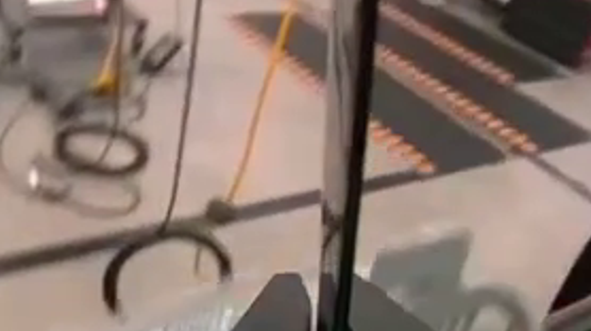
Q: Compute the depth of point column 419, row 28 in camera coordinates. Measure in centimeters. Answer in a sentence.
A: The distance from the camera to point column 419, row 28 is 366.4 centimeters.
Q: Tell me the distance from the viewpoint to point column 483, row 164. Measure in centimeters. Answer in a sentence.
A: Point column 483, row 164 has a depth from the camera of 254.5 centimeters.
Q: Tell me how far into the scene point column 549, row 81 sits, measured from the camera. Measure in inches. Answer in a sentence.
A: Measured from the camera, point column 549, row 81 is 134.1 inches away.
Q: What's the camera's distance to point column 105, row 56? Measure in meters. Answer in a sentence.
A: In camera coordinates, point column 105, row 56 has a depth of 2.580 meters.
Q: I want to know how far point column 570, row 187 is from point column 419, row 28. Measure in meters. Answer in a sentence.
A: As the crow flies, point column 570, row 187 to point column 419, row 28 is 1.416 meters.
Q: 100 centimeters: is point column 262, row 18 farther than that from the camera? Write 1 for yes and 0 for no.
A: 1
